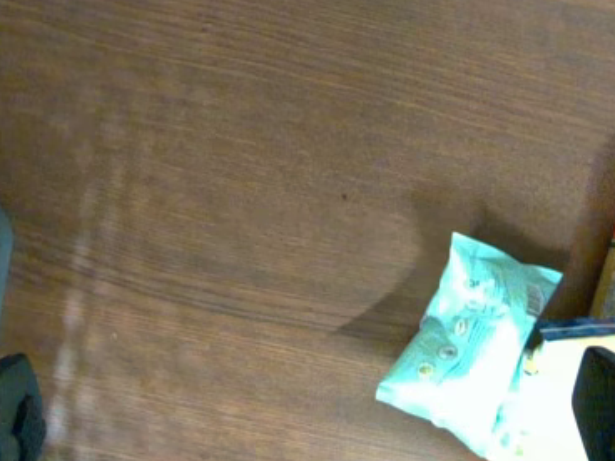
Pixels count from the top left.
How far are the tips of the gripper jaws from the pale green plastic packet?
Approx. 26.5 cm.
